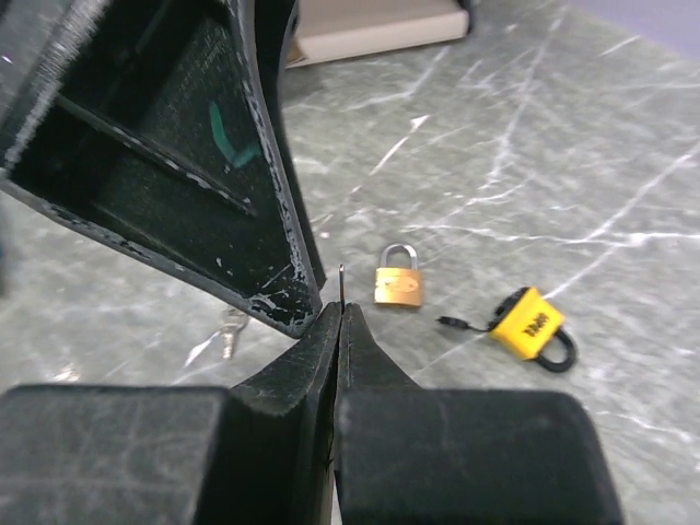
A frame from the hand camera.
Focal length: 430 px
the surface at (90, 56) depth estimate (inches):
3.6
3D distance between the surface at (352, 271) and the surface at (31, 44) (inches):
11.2
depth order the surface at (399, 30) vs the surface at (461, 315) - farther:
surface at (399, 30)
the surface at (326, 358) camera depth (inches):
3.8
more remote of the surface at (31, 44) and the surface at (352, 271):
surface at (352, 271)
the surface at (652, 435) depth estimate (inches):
12.3
